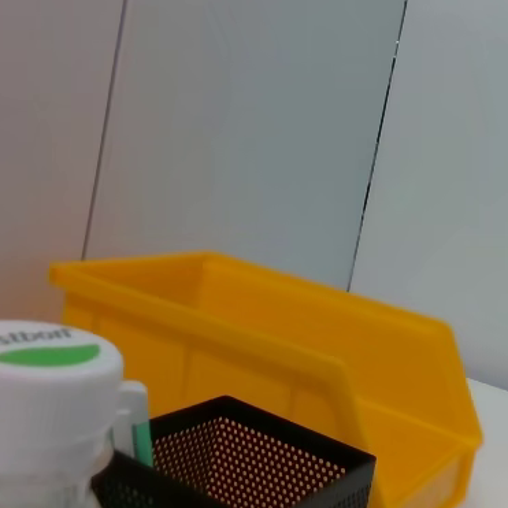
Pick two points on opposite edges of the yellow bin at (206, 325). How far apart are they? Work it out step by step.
Real size ≈ 23.9 cm
Edges: (66, 322), (477, 448)
Apparent size = sqrt((477 - 66)^2 + (448 - 322)^2) = 430 px
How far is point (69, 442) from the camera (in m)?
0.14
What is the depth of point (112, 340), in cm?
44.0
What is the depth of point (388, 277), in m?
0.91
